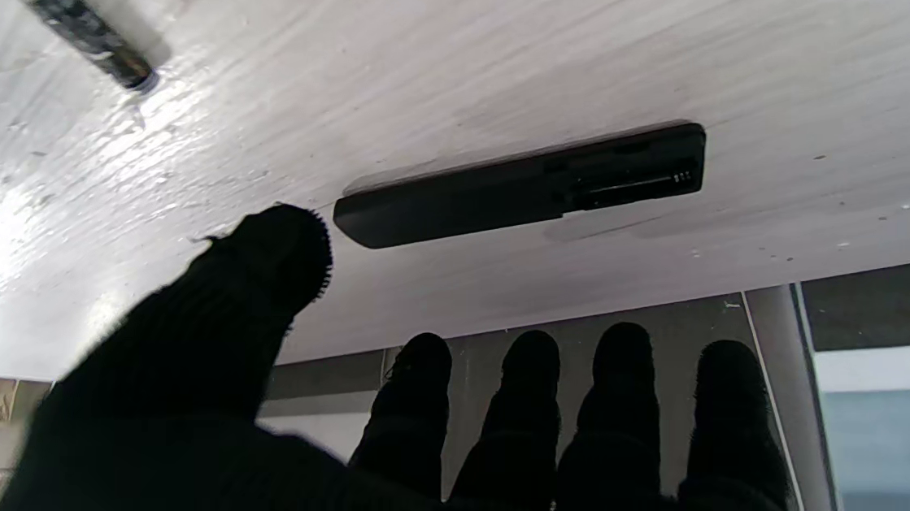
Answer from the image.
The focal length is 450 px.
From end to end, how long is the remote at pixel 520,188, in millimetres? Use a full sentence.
The span of the remote at pixel 520,188 along its longest direction is 146 millimetres.
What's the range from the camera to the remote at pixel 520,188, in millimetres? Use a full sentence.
The range from the camera to the remote at pixel 520,188 is 169 millimetres.
